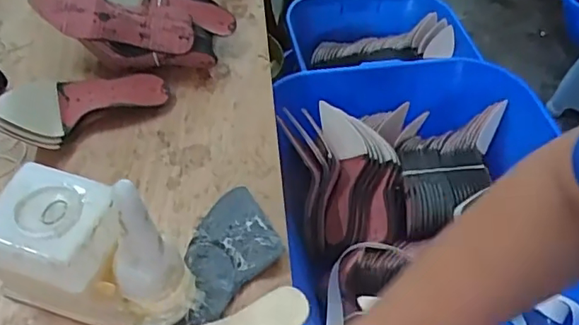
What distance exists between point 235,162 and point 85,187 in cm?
22.8

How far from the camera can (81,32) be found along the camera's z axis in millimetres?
773

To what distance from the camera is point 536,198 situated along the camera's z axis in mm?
359

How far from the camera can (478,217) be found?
0.373 meters

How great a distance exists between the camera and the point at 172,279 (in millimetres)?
582

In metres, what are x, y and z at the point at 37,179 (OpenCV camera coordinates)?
(-0.256, 0.018, 0.577)

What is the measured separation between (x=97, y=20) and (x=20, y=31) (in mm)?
210

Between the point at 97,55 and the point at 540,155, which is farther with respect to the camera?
the point at 97,55

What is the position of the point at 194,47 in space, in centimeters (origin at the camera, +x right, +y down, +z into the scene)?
(-14.0, -17.0, 83.2)

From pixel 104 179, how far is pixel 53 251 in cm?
21.5

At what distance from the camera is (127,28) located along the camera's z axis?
0.784m

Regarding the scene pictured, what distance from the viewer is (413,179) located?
38.16 inches

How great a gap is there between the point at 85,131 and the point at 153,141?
0.094 metres

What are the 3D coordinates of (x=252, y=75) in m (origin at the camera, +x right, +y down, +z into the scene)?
(-0.058, -0.138, 0.891)

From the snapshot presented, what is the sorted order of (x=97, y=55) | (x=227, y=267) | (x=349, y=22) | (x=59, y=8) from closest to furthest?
(x=227, y=267)
(x=59, y=8)
(x=97, y=55)
(x=349, y=22)

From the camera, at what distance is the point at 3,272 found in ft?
1.928

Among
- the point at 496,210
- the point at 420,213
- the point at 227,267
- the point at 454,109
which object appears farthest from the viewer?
the point at 454,109

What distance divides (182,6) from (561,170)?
2.102ft

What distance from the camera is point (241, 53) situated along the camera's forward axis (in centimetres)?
90.4

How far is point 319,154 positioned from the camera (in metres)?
0.918

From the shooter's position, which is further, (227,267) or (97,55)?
(97,55)

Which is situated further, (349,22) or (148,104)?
(349,22)

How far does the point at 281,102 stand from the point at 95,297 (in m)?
0.492
